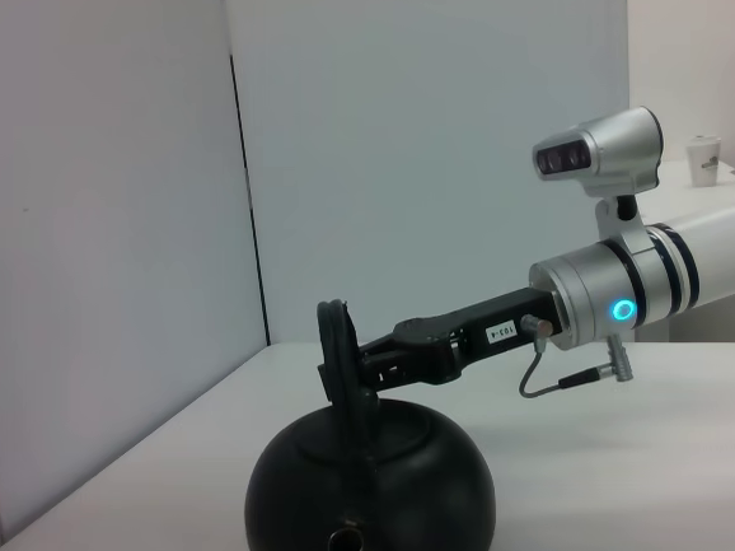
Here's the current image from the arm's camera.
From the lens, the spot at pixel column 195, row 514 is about 52.6 cm away.
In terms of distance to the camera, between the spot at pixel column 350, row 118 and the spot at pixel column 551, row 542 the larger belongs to the spot at pixel column 350, row 118.
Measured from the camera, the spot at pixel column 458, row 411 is 64.9 cm away.
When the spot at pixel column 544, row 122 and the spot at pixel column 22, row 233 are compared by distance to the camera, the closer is the spot at pixel column 22, row 233.
